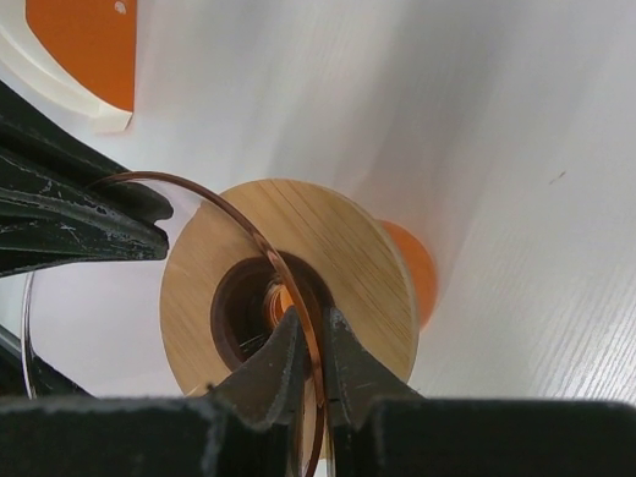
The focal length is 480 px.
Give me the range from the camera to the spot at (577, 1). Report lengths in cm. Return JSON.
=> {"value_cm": 27.0}
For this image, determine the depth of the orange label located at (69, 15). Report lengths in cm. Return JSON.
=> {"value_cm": 35.2}
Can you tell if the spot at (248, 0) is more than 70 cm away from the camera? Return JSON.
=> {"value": false}
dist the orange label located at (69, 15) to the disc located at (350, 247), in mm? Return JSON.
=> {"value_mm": 304}
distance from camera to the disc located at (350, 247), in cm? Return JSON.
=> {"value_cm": 18.6}
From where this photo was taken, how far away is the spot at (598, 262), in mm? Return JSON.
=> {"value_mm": 268}
